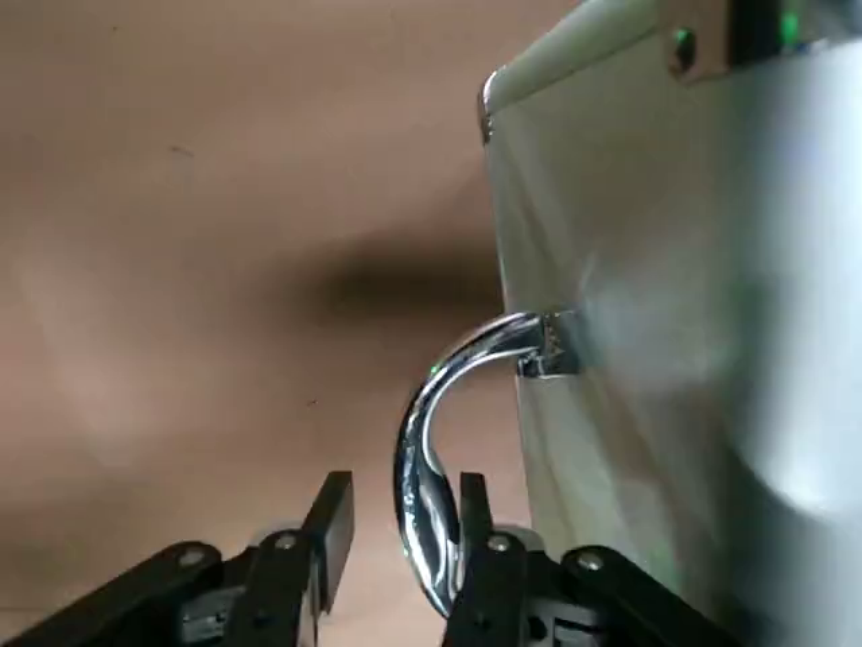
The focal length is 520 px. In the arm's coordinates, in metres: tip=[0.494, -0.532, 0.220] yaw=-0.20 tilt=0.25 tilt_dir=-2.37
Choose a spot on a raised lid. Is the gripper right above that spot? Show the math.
Raised lid: pixel (674, 268)
Where the gripper would land: (405, 500)
Error right in the picture ~ 0.062 m
Error up in the picture ~ 0.076 m
Picture right, in the arm's axes = (cos(yaw), sin(yaw)) = (cos(-0.20), sin(-0.20)) = (0.980, -0.199)
Picture up, in the arm's axes = (-sin(yaw), cos(yaw)) = (0.199, 0.980)
Move = error right * picture right + error up * picture up = 0.062 * (0.980, -0.199) + 0.076 * (0.199, 0.980) = (0.076, 0.062) m
Target = tip + move = (0.494, -0.532) + (0.076, 0.062) = (0.570, -0.470) m
Distance to move = sqrt(0.076**2 + 0.062**2) = 0.098 m
Lined up (within 0.02 m)? 0.098 >= 0.02, so no
